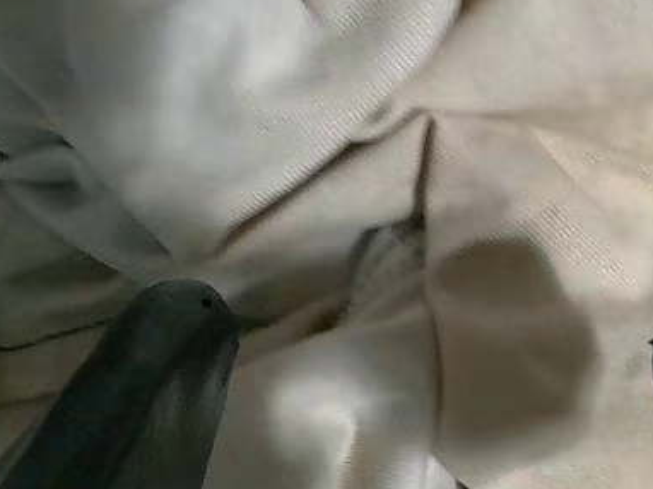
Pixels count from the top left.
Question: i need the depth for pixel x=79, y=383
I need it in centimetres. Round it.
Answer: I'd estimate 8 centimetres.

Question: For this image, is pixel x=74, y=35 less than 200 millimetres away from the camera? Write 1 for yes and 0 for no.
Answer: 1

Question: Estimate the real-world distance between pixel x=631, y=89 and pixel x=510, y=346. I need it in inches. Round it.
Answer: I'd say 2 inches.

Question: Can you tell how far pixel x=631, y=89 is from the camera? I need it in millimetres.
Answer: About 123 millimetres from the camera.

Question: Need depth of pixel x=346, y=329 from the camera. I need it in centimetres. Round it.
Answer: Somewhere near 12 centimetres.

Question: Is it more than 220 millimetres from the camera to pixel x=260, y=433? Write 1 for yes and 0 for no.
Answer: 0

